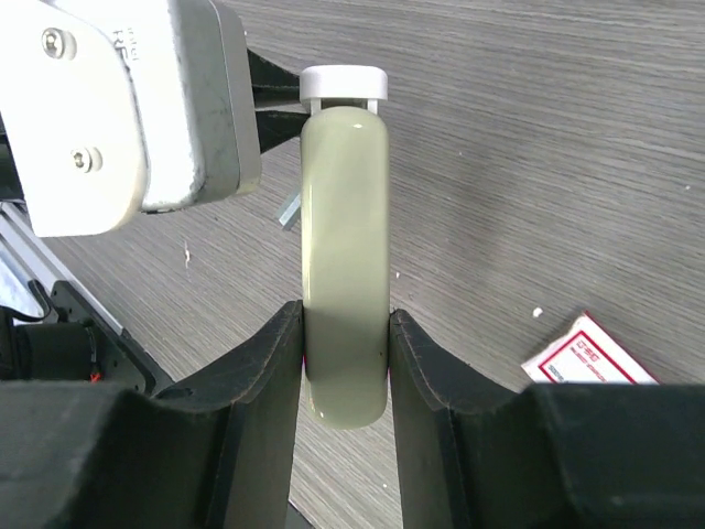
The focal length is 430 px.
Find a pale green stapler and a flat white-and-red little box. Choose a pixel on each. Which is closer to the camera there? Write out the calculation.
Pale green stapler: pixel (344, 254), depth ≈ 13.2 cm
Flat white-and-red little box: pixel (584, 353), depth ≈ 19.3 cm
Compare the depths: 13.2 < 19.3
Closer to the camera: pale green stapler
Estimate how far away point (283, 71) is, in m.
0.19
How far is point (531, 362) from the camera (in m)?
0.20
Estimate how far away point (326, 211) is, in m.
0.13
